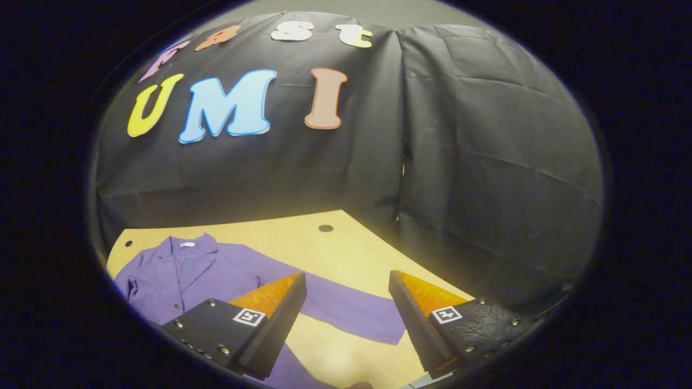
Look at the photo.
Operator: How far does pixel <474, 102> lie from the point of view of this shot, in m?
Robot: 0.408 metres
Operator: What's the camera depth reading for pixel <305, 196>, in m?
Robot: 0.689 metres
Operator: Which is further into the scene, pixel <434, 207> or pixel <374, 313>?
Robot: Pixel <434, 207>
